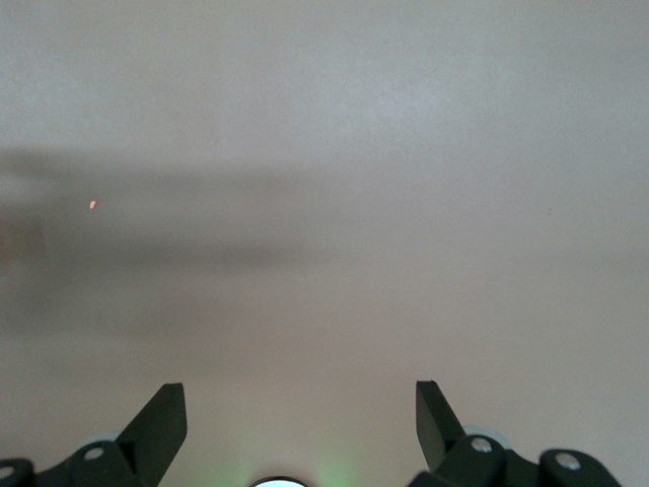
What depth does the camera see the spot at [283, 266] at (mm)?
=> Close to 578 millimeters.
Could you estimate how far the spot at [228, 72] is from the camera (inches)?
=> It's 19.8 inches away.
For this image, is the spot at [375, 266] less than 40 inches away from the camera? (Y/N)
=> Y.
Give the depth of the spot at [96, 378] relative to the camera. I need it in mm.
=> The camera is 624 millimeters from the spot at [96, 378].
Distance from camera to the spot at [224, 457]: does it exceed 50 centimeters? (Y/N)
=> Y.
